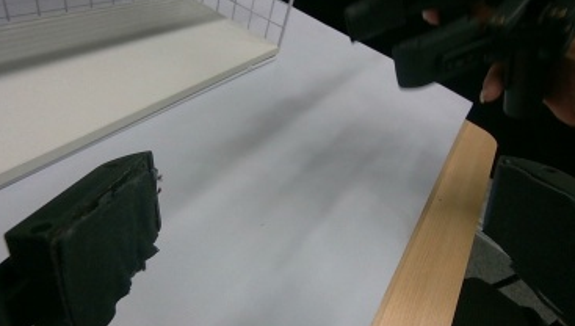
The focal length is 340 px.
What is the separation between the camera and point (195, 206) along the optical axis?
8.96 inches

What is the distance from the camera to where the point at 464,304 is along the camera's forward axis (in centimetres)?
30.4

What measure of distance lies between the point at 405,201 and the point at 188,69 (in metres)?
0.228

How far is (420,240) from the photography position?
291mm

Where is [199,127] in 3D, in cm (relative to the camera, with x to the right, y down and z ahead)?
(-7.3, -3.0, 28.2)

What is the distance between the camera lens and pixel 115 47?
0.993 feet

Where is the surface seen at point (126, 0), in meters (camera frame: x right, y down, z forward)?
(-0.179, -0.180, 0.370)

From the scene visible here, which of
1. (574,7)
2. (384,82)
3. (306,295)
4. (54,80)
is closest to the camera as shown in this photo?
(574,7)

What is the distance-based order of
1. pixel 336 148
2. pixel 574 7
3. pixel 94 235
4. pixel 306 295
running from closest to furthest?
1. pixel 94 235
2. pixel 574 7
3. pixel 306 295
4. pixel 336 148

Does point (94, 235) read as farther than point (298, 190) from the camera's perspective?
No

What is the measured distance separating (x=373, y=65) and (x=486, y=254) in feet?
3.258

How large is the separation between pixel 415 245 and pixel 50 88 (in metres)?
0.311

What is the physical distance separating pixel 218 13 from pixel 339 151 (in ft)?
0.788

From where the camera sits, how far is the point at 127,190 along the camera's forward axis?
0.073 metres

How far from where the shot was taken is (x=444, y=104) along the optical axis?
17.55 inches

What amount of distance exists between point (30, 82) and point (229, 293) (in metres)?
0.211

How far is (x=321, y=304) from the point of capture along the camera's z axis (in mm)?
204

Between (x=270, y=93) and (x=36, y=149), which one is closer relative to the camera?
(x=36, y=149)

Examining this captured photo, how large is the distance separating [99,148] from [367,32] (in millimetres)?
204

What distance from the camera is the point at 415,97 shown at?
1.430 feet

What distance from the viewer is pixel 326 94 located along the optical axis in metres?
0.377

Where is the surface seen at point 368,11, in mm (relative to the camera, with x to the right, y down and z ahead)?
(55, -101, 224)

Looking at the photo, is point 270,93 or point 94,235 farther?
point 270,93
